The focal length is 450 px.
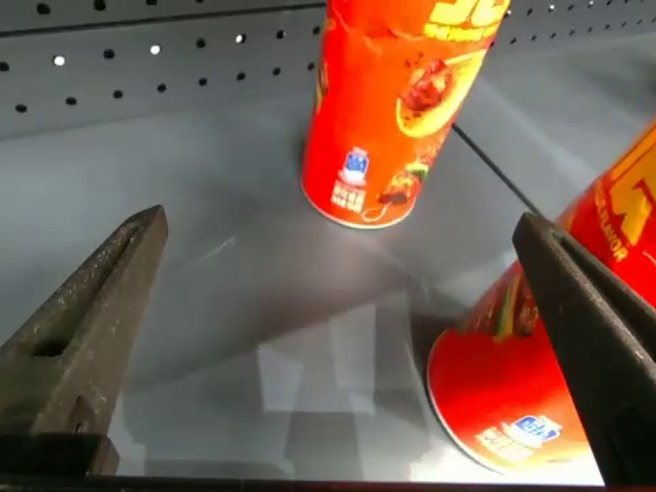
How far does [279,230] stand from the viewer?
232mm

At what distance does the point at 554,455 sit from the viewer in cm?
15.5

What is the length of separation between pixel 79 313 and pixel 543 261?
0.108 metres

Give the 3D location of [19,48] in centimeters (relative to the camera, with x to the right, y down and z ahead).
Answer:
(-14.8, -9.5, 20.7)

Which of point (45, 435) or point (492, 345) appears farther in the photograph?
point (492, 345)

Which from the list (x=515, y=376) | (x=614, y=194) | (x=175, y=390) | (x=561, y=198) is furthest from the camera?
(x=561, y=198)

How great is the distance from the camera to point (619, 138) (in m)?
0.387

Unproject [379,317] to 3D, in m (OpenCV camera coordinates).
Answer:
(0.024, 0.034, 0.216)

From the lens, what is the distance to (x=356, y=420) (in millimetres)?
181

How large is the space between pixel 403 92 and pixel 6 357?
15.6 cm

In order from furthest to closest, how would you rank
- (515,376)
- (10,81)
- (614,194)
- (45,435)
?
(10,81), (515,376), (614,194), (45,435)

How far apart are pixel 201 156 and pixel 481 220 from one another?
172mm

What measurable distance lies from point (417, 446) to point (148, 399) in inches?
4.26

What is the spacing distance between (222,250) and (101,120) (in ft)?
0.380

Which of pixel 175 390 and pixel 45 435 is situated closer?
pixel 45 435

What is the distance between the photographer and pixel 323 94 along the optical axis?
0.199 metres

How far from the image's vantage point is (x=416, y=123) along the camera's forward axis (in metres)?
0.190

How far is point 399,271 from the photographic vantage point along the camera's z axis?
0.777 feet

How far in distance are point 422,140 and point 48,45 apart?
0.187 m

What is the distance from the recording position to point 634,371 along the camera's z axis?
0.268 feet

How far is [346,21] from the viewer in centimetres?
16.7

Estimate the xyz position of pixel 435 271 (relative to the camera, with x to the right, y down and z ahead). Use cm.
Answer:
(5.7, 1.4, 24.4)

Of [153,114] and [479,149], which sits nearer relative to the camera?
[153,114]
